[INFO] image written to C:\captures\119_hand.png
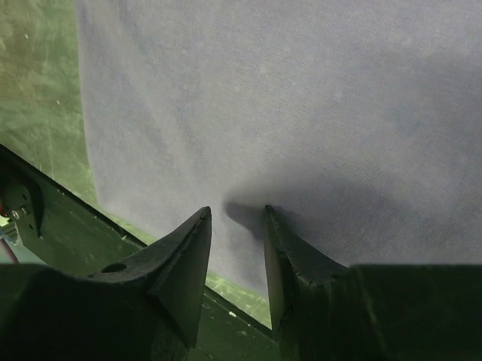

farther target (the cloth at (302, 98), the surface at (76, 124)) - The surface at (76, 124)
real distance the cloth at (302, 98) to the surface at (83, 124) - 159 mm
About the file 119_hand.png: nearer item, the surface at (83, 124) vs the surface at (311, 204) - The surface at (311, 204)
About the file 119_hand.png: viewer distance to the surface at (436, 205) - 114 mm
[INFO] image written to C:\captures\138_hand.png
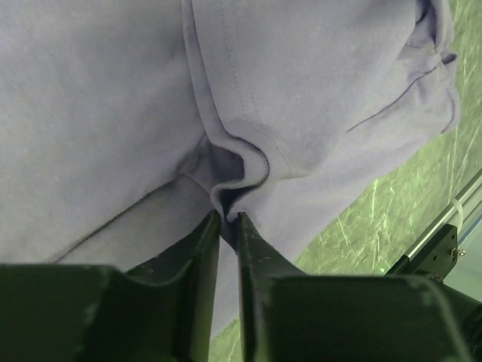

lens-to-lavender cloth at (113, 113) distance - 134 mm
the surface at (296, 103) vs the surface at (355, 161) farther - The surface at (355, 161)
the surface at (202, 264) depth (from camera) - 101 mm
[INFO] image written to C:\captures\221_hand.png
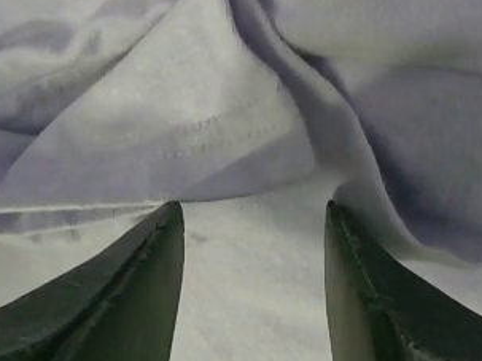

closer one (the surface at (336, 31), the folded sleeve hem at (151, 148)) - The surface at (336, 31)
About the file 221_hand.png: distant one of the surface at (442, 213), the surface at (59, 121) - The surface at (59, 121)
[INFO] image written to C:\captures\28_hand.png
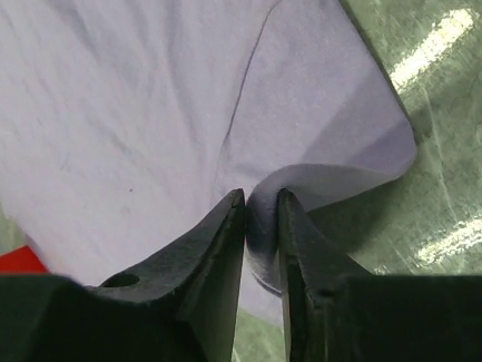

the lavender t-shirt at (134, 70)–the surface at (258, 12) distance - 134 mm
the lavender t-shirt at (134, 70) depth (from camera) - 317 mm
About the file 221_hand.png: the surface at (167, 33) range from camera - 144 mm
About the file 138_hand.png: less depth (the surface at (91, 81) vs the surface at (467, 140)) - The surface at (91, 81)
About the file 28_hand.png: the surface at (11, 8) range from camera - 431 mm
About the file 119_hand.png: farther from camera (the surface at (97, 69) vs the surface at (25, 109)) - The surface at (25, 109)
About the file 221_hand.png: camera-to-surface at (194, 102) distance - 149 mm
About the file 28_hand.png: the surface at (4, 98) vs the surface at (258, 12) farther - The surface at (4, 98)
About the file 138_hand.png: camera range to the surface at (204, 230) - 115 mm
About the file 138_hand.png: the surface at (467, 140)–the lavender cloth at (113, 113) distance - 374 mm
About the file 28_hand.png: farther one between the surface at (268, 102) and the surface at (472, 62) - The surface at (268, 102)
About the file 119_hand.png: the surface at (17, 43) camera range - 203 mm
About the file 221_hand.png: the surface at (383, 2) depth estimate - 117 mm
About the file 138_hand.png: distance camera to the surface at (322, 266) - 245 mm
